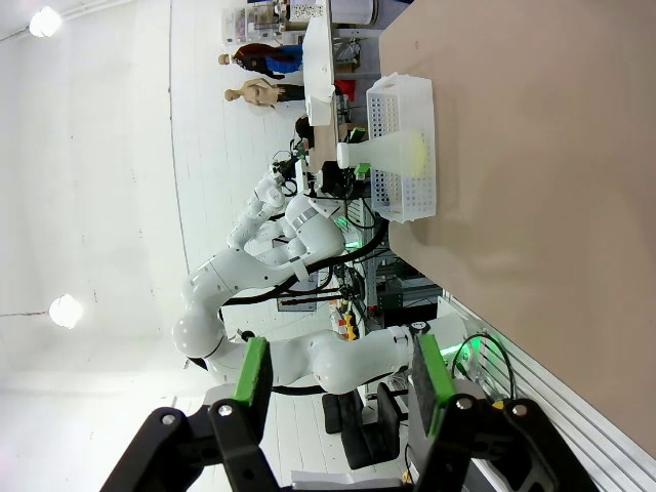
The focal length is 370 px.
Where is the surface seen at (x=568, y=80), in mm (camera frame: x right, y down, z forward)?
(259, -186, 312)

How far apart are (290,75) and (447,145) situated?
465.0 centimetres

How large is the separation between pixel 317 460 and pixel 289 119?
4155mm

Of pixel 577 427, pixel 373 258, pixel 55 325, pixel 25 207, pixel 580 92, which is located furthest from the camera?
pixel 55 325

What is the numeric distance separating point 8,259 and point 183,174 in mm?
2978

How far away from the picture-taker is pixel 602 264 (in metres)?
0.31

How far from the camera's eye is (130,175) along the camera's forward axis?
4.34 m

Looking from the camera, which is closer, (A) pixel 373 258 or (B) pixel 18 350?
(A) pixel 373 258

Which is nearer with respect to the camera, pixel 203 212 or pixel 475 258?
pixel 475 258

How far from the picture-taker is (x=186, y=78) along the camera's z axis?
4.32m

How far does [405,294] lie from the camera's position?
6.900 ft

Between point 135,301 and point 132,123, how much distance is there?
96.34 inches

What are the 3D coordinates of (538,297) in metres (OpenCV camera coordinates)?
(0.266, 0.058, 0.417)

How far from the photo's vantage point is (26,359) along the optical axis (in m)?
3.83

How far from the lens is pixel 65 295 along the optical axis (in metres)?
4.23

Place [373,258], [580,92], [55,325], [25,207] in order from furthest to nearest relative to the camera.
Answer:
[55,325]
[25,207]
[373,258]
[580,92]

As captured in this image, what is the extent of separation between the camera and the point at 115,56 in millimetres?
3880

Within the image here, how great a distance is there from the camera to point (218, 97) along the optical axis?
452.2 centimetres

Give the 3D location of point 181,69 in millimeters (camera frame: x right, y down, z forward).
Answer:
(-1969, -2446, 4269)

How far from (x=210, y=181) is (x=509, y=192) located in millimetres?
4749

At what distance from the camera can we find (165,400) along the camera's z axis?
12.138ft

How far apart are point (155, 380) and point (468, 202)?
445.6cm
